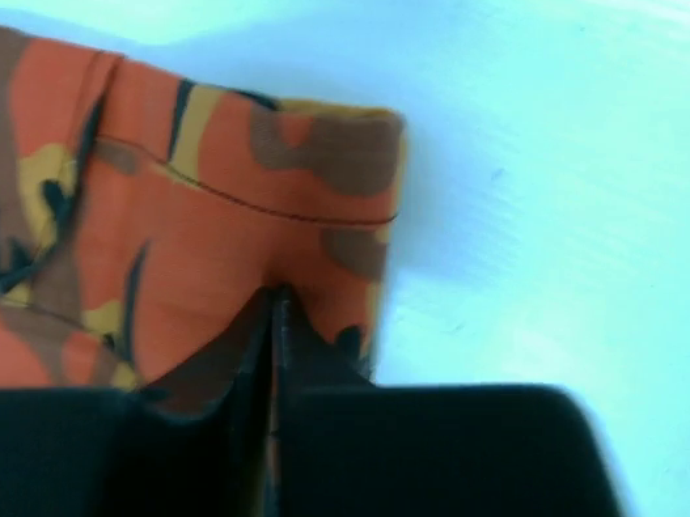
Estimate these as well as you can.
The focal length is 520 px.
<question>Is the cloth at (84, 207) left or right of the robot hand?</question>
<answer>Left</answer>
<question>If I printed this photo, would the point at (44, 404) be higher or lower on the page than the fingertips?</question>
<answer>Lower</answer>
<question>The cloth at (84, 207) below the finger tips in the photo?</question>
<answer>No</answer>
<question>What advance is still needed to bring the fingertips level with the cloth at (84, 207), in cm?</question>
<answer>4.8 centimetres</answer>
